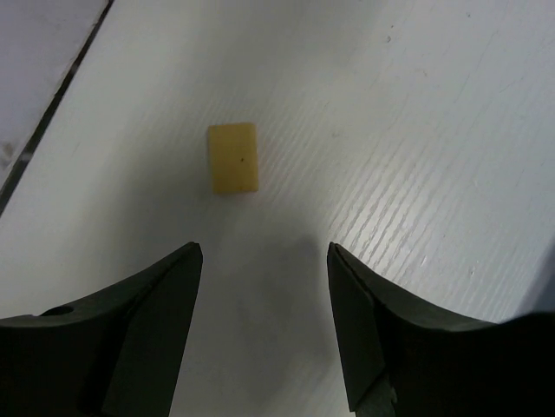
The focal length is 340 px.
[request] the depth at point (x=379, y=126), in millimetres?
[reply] about 171 mm
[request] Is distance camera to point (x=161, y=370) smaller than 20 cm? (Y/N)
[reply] Y
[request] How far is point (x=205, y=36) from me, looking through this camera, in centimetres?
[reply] about 17.2 cm
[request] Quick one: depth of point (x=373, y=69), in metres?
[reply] about 0.170 m
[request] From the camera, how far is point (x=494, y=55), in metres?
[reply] about 0.169 m
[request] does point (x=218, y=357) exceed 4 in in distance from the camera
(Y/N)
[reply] Y
